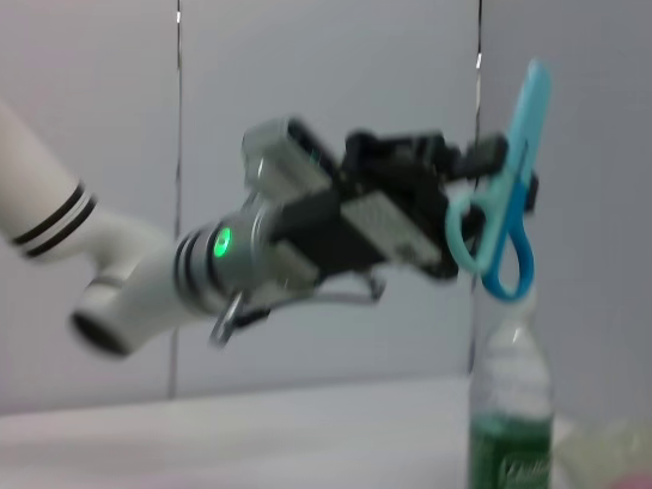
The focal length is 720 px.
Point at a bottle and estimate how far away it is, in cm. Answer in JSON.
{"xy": [510, 392], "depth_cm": 50.6}
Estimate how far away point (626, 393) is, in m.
0.745
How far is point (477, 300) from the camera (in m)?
1.023
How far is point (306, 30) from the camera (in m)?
0.921
